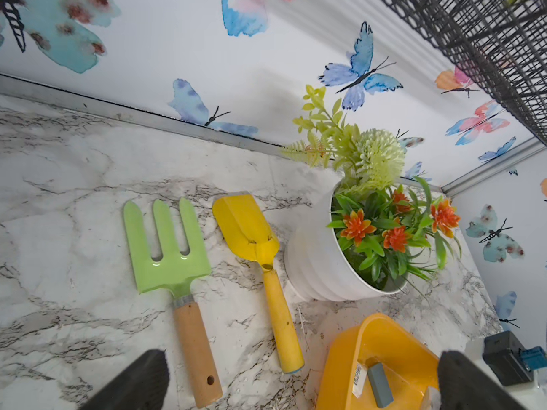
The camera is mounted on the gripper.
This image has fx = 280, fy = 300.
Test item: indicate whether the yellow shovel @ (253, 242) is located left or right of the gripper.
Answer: left
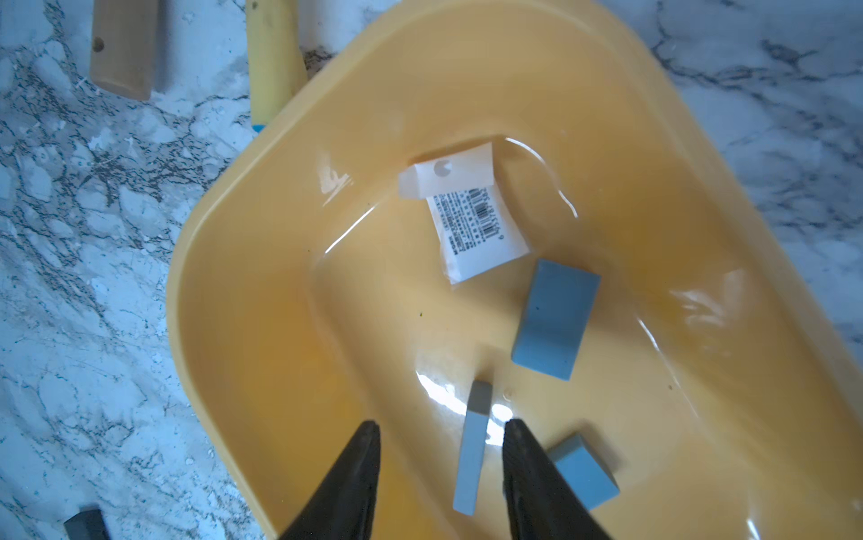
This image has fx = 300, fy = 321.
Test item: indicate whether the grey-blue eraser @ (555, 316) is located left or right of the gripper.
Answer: right
